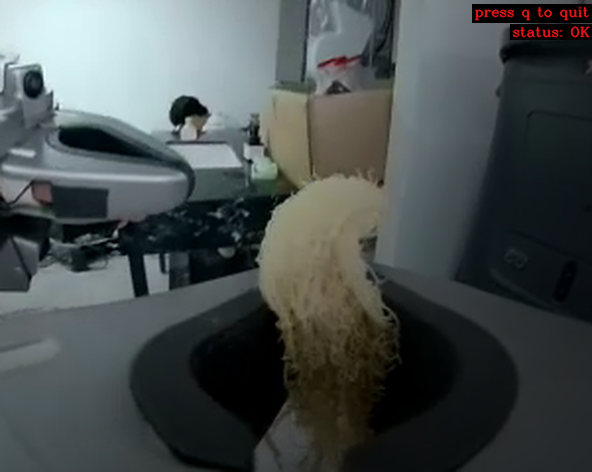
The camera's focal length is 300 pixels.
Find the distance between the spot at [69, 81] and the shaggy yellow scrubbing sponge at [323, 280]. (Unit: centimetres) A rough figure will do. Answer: 361 cm.
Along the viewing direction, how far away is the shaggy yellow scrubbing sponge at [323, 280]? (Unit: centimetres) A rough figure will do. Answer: 9 cm.
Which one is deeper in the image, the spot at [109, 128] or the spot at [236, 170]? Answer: The spot at [236, 170].
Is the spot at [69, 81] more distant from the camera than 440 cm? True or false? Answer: False.
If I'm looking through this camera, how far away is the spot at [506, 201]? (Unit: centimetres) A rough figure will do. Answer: 56 cm.
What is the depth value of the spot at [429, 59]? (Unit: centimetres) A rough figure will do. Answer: 59 cm.
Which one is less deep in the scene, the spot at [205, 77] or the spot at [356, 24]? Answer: The spot at [356, 24].
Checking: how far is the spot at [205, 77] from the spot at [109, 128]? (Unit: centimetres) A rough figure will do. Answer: 317 cm.
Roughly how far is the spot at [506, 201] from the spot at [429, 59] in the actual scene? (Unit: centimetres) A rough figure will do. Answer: 39 cm.
